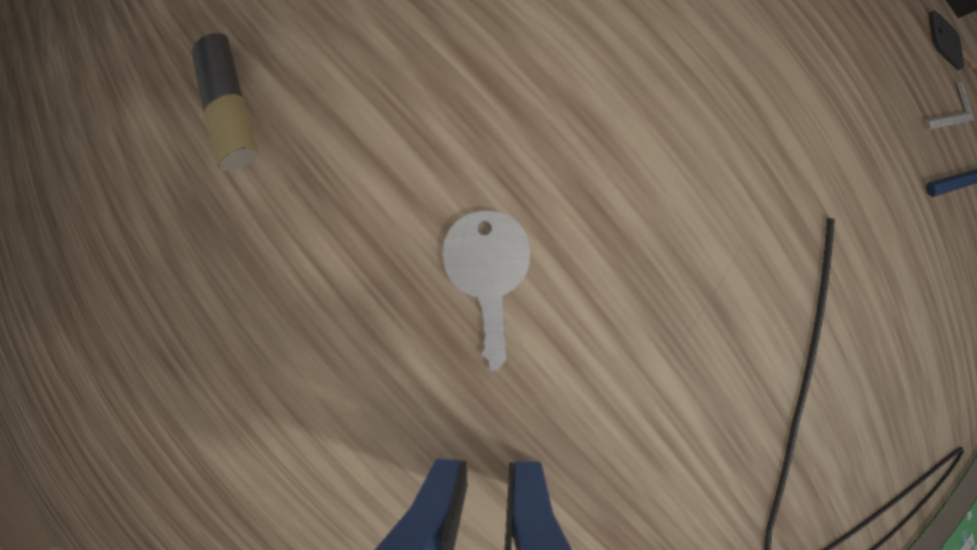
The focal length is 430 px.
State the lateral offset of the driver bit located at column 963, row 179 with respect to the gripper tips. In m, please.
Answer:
0.203 m right
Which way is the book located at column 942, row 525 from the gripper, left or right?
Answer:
Right
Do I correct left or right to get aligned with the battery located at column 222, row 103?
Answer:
Left
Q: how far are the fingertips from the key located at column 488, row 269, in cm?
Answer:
About 6.4 cm
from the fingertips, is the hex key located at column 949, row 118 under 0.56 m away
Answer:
Yep
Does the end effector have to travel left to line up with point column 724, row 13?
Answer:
Nope
